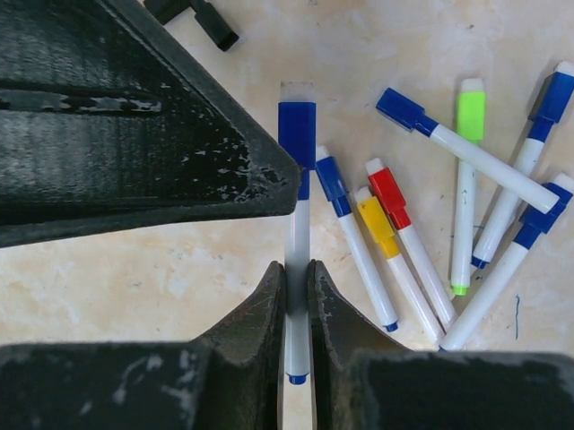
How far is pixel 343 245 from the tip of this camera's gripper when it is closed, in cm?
8.2

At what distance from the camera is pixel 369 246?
221 millimetres

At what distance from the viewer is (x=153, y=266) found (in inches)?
10.26

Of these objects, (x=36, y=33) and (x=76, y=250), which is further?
(x=76, y=250)

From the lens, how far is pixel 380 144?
0.216m

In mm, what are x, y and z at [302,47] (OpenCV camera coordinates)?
(9, -96, 223)

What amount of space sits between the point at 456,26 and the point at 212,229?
0.597ft

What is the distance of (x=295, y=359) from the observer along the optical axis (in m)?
0.139

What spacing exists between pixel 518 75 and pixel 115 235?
0.262 metres

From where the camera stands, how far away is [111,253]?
269 mm

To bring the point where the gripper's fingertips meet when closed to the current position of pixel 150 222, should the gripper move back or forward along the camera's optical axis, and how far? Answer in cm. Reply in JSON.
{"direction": "back", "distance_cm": 6.7}

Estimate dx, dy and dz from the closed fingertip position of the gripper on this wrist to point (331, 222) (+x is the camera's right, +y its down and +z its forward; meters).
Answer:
(0.021, -0.017, 0.078)

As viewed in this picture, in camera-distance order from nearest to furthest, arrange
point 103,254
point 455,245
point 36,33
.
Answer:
point 36,33
point 455,245
point 103,254

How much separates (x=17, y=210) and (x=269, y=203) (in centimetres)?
4.8

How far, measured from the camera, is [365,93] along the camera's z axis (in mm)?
216

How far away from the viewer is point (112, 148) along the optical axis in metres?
0.076

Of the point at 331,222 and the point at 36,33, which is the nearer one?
the point at 36,33

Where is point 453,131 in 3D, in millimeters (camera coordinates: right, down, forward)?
(90, -46, 205)

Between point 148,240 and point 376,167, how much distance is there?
0.155 metres

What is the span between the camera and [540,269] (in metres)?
0.198

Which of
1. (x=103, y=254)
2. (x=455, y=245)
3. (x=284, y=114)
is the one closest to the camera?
(x=284, y=114)

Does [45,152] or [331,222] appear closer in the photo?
[45,152]

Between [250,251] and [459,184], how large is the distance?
0.127 metres

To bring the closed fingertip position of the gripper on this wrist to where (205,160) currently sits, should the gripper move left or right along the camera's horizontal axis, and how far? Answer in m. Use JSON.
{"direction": "left", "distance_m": 0.022}

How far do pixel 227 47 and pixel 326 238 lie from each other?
127mm

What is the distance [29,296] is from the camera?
0.291 meters

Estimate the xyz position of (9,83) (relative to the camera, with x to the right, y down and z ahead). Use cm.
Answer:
(-4.6, -2.2, 6.7)
